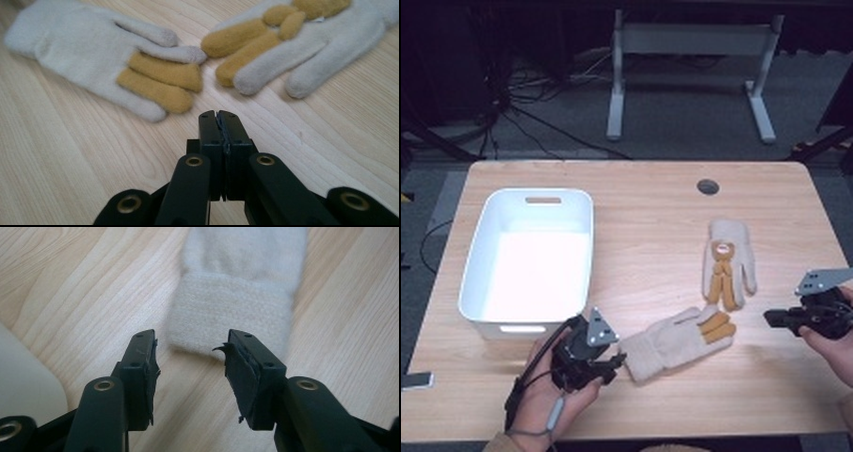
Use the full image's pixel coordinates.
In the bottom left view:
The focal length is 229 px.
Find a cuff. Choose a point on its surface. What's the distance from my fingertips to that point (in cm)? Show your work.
Where the fingertips would meet: at (186, 343), depth ≈ 10.8 cm
Cuff: at (229, 319), depth ≈ 14.6 cm
Forward = object depth - fingertip depth = 14.6 - 10.8 = 3.8 cm
Right of the fingertips ≈ 2.9 cm
Down from the fingertips ≈ -1.7 cm
Total distance = √(forward² + right² + down²) = √(3.8² + 2.9² + (-1.7)²) = 5.1 cm
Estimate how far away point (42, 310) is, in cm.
16.3
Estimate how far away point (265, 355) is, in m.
0.083
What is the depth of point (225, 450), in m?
0.130
